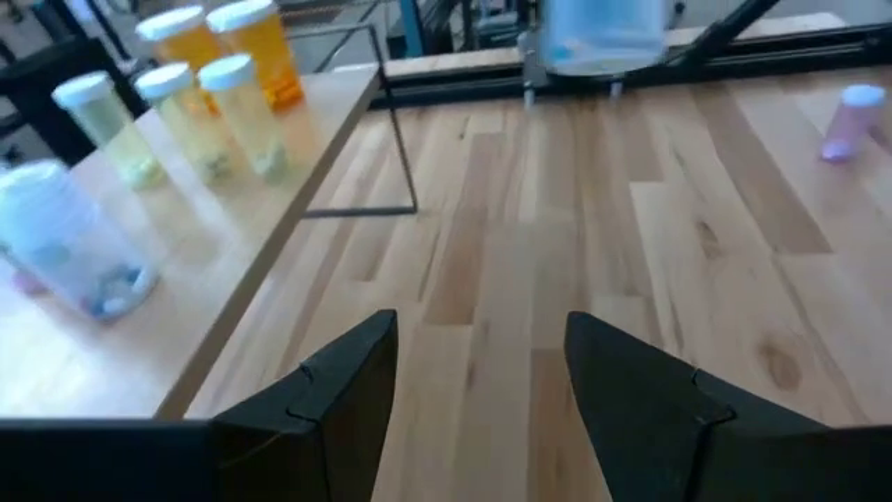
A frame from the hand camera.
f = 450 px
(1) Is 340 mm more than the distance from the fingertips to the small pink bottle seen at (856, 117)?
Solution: No.
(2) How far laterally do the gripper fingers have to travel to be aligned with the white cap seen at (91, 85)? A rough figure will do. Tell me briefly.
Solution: It comes to 204 mm left.
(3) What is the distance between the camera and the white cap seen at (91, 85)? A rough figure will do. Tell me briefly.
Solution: Its depth is about 241 mm.
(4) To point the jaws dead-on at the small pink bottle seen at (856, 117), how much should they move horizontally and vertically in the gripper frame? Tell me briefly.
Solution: It's 328 mm right and 35 mm up.
